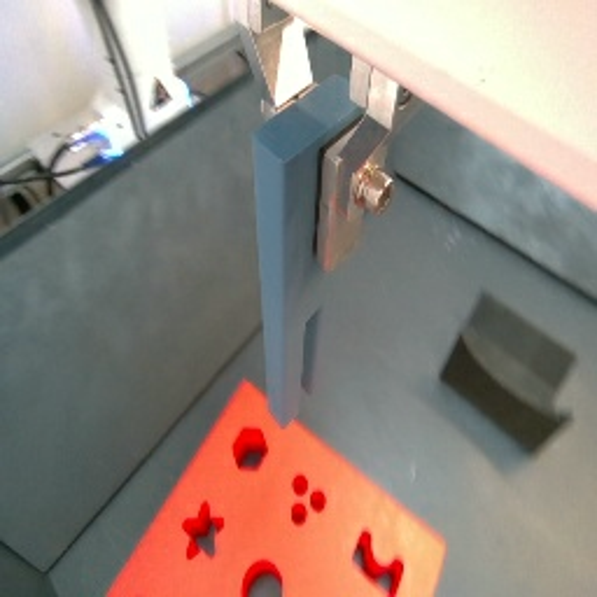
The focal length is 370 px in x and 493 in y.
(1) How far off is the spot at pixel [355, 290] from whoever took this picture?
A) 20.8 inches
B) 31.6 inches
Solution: A
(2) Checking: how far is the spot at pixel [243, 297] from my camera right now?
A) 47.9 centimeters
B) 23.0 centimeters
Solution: A
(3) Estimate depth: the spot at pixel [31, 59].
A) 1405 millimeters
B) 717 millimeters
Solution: B
